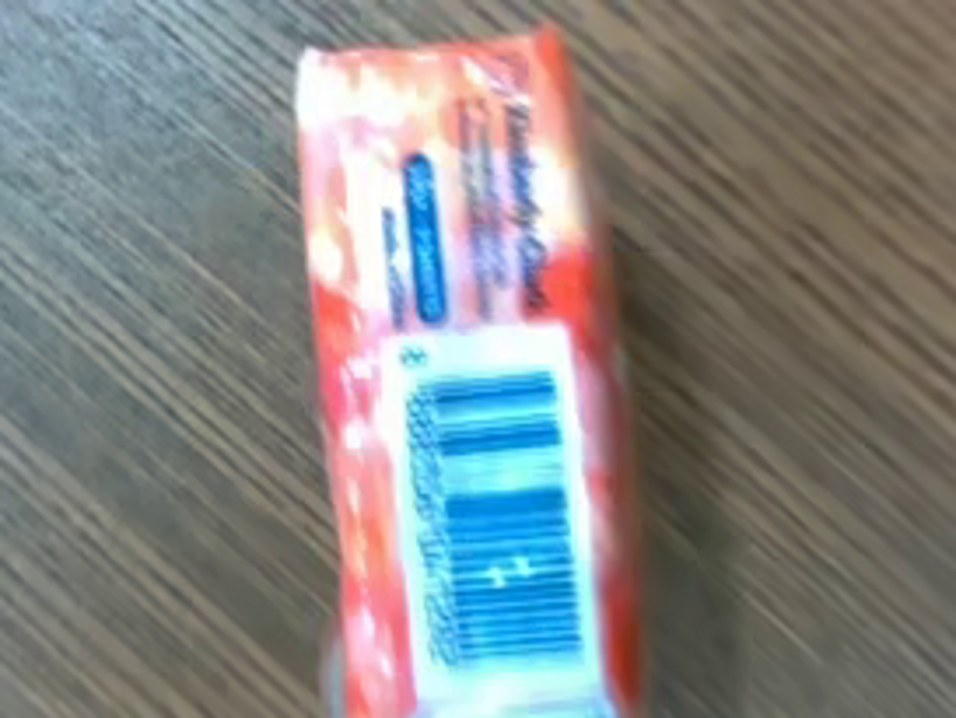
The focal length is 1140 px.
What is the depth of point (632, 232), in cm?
15.0
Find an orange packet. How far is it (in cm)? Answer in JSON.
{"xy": [481, 684], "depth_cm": 9.7}
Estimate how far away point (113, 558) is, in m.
0.155
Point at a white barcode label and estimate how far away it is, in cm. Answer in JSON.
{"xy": [481, 408], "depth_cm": 9.7}
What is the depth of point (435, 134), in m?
0.097
